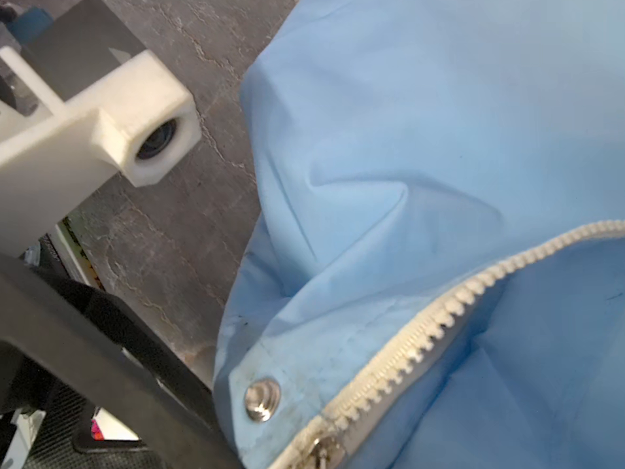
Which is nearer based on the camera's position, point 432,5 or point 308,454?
point 308,454

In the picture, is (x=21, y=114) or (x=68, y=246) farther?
(x=68, y=246)

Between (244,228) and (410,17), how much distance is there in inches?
5.83

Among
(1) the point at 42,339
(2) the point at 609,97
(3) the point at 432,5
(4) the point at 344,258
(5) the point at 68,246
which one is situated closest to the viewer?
(1) the point at 42,339

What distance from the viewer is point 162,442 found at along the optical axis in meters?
0.098

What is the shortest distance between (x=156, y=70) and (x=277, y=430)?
0.108 m

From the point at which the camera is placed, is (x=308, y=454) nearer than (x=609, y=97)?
Yes

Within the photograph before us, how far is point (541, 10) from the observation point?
0.701 ft

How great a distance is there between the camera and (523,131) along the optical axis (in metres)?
0.181

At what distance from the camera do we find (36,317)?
0.092 metres

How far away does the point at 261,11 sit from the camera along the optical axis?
1.110 ft

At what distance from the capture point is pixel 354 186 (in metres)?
0.161

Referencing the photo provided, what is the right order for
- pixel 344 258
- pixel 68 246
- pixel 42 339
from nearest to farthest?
1. pixel 42 339
2. pixel 344 258
3. pixel 68 246

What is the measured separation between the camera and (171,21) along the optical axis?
1.174ft

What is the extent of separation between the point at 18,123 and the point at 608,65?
0.229 meters

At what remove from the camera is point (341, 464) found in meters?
0.103

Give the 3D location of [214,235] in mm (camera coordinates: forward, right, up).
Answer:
(294, -64, -1)

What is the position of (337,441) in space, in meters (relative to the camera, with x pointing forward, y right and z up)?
(0.099, 0.006, -0.045)

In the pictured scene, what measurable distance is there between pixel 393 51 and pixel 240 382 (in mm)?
155

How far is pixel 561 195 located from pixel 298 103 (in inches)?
4.34

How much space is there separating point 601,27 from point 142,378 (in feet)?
0.764

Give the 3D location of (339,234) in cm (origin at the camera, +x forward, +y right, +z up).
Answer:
(15.9, 1.0, -0.1)

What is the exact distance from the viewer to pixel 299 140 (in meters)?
0.182
